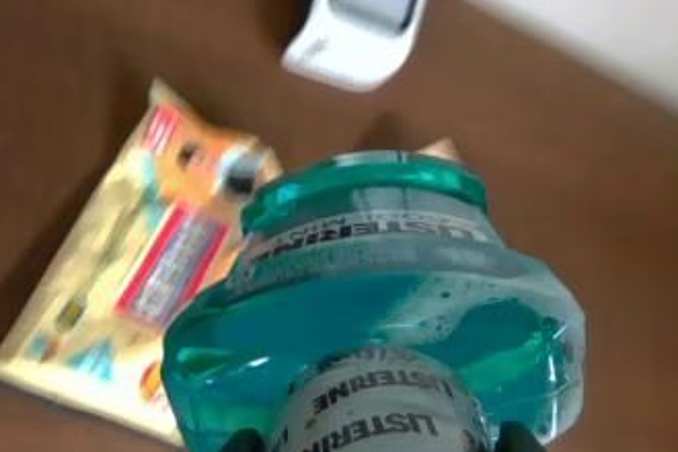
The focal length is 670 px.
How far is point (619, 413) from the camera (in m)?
0.744
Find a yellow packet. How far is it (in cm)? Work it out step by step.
Pixel: (151, 245)
Opposite edges: (76, 407), (190, 110)
Size in pixels = sqrt((190 - 76)**2 + (407 - 110)**2) = 318 px
Real size ~ 20.6 cm
Distance from the camera = focal length * real size / size in pixels = 670 * 20.6 / 318 = 43.4 cm
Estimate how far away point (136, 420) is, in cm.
43.3
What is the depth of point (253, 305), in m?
0.102
